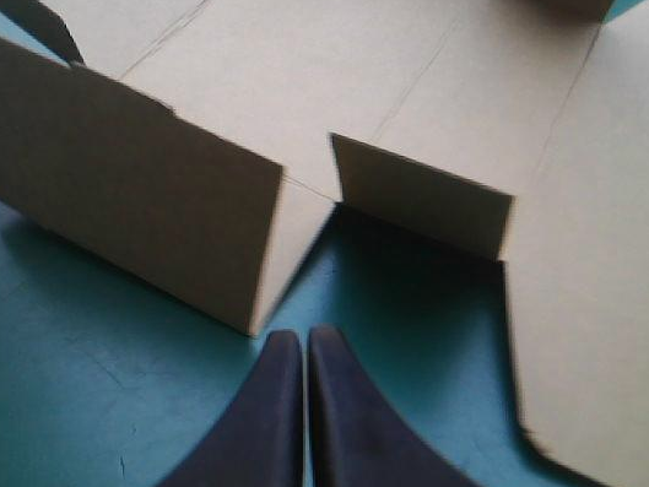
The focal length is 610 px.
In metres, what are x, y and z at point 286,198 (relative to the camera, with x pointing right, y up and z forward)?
(-0.025, 0.029, 0.390)

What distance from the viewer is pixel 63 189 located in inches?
12.66

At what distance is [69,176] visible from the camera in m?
0.314

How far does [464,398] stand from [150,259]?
0.577 ft

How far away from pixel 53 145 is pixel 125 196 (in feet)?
0.156

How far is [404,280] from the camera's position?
362 millimetres

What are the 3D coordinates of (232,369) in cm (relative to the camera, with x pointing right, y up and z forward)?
(-4.6, -6.3, 30.3)

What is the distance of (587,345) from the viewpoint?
341 millimetres

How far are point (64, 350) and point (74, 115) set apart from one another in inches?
4.57

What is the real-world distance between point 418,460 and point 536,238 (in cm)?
34.9

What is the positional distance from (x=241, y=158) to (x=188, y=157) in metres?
0.028

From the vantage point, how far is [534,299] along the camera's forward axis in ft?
1.183

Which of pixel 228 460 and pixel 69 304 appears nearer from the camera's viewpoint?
pixel 228 460

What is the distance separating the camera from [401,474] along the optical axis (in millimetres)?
72

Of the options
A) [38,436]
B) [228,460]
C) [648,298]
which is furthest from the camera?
[648,298]

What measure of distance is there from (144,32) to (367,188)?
0.628 ft

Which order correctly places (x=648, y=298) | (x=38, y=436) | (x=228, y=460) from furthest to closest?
(x=648, y=298), (x=38, y=436), (x=228, y=460)

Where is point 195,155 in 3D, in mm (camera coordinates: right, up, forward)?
(-58, 40, 271)

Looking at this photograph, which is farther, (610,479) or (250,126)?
(250,126)

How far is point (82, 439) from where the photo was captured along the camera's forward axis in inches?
10.59

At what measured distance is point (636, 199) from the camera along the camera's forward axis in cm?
43.8

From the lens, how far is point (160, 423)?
0.913ft
